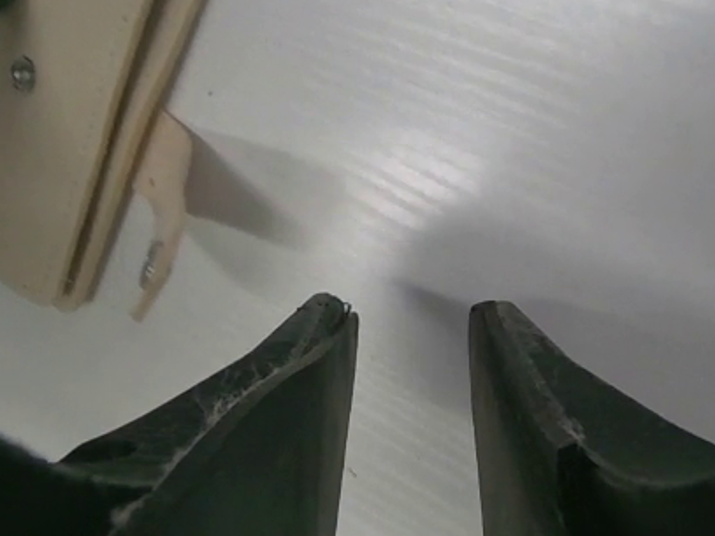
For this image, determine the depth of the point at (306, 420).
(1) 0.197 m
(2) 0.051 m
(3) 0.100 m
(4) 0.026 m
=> (3)
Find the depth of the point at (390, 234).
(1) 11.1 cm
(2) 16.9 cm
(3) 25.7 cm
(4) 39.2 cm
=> (2)
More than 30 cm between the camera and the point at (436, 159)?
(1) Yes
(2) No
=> (2)
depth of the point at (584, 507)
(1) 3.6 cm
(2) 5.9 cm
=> (2)
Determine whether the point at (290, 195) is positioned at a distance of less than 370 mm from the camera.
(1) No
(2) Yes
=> (2)
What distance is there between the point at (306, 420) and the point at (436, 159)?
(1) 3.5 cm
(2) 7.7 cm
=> (2)
